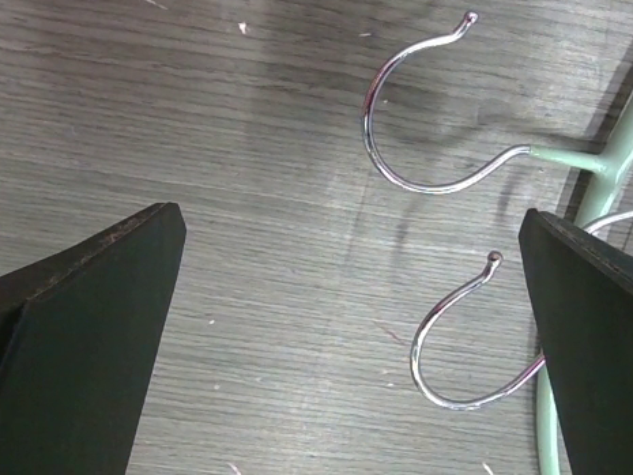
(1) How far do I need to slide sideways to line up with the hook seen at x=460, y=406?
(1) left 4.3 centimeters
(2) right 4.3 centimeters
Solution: 2
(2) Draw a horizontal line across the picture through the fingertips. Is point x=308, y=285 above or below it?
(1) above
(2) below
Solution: 2
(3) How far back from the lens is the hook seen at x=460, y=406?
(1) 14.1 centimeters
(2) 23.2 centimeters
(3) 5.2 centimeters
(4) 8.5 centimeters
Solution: 2
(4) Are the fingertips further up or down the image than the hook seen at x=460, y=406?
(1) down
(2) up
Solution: 2
